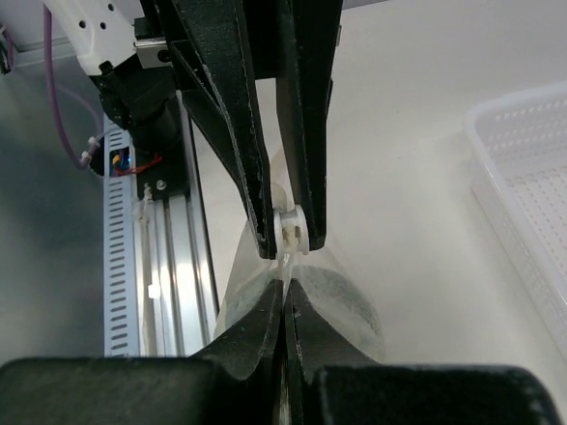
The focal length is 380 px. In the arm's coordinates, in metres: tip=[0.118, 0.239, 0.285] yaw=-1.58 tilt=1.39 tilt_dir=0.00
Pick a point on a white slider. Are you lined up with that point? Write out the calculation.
White slider: pixel (292, 231)
Spot straight below the gripper: (284, 286)
Error right in the picture: about 0.004 m
Error up in the picture: about 0.005 m
Picture right, in the arm's axes = (cos(yaw), sin(yaw)) = (cos(-1.58), sin(-1.58)) = (-0.009, -1.000)
Picture up, in the arm's axes = (-sin(yaw), cos(yaw)) = (1.000, -0.009)
Move = error right * picture right + error up * picture up = 0.004 * (-0.009, -1.000) + 0.005 * (1.000, -0.009) = (0.005, -0.004) m
New position = tip + move = (0.118, 0.239) + (0.005, -0.004) = (0.123, 0.235) m
Distance to move = sqrt(0.005^2 + (-0.004)^2) = 0.006 m
Lined up (within 0.02 m)? 0.006 < 0.02, so yes
